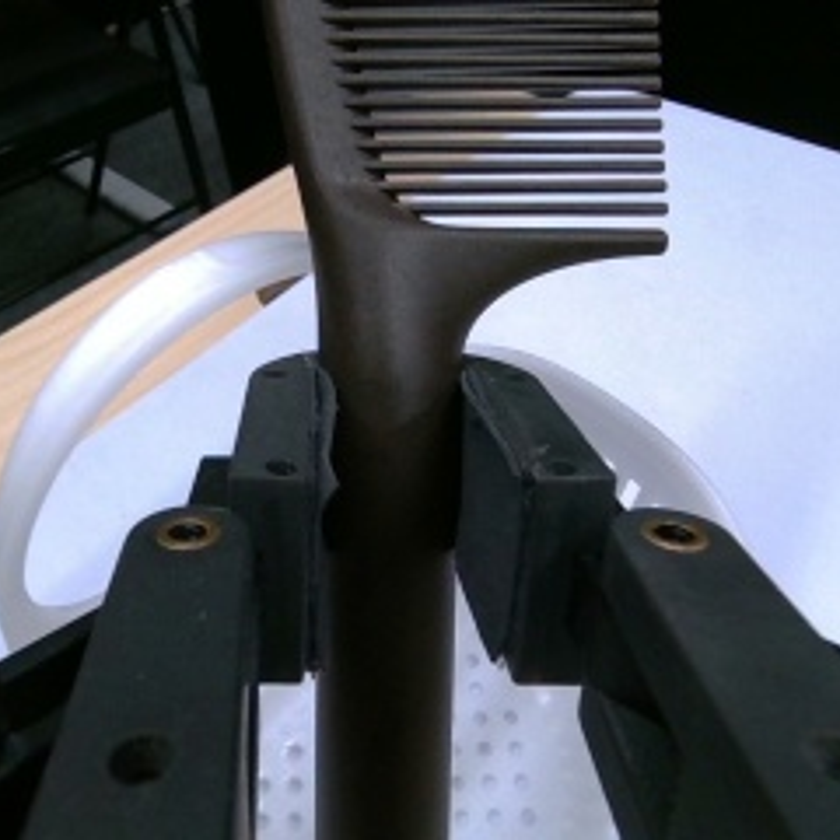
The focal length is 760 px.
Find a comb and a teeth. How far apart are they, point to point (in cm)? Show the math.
Comb: at (474, 127), depth ≈ 10.3 cm
Teeth: at (498, 89), depth ≈ 10.3 cm
Difference across the image ≈ 0.6 cm
Depth difference = 10.3 − 10.3 = 0.0 cm
Total distance = √(difference across the image² + depth difference²) = √(0.6² + 0.0²) = 0.6 cm
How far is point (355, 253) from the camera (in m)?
0.099
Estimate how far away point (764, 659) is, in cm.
5.8
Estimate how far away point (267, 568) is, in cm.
8.0
